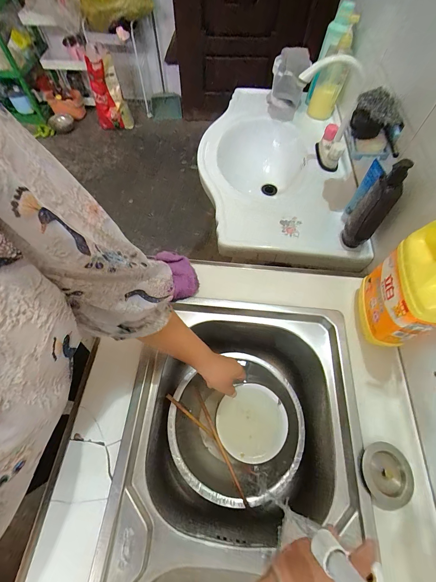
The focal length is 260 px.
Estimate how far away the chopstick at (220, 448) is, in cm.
53.5
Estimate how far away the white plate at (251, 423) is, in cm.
55.5
